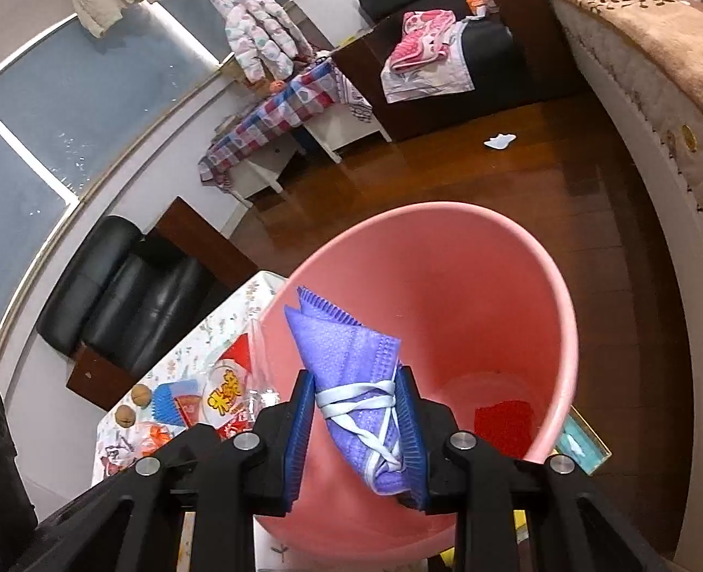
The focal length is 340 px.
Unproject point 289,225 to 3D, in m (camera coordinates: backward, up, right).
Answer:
(-1.696, 0.311, -0.321)

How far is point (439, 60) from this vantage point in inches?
39.75

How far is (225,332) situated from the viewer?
14.09 inches

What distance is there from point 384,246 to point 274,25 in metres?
1.867

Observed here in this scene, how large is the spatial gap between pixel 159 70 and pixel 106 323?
5.904ft

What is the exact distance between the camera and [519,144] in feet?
3.177

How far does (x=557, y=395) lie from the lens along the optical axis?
0.099 metres

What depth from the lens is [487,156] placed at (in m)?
1.041

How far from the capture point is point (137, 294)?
1412mm

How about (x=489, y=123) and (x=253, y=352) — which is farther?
(x=489, y=123)

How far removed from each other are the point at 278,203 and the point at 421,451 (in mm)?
2057

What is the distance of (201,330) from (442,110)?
1293 millimetres

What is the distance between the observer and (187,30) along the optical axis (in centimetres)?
183.5

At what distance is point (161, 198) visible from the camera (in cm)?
182.6

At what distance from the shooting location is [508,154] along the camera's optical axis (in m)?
0.976

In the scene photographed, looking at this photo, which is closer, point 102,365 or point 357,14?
point 102,365

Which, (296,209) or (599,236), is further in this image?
(296,209)

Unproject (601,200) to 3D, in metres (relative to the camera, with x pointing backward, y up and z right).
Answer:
(-0.660, 0.222, 0.638)

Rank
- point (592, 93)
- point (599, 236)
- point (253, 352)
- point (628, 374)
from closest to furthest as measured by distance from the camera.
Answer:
point (253, 352) < point (628, 374) < point (599, 236) < point (592, 93)

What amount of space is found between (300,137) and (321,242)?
3.986 feet

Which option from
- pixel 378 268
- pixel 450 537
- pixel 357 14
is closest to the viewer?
pixel 450 537

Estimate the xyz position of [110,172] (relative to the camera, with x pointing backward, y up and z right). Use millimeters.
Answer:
(-1515, 678, -1421)

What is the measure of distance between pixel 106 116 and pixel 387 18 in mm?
1749
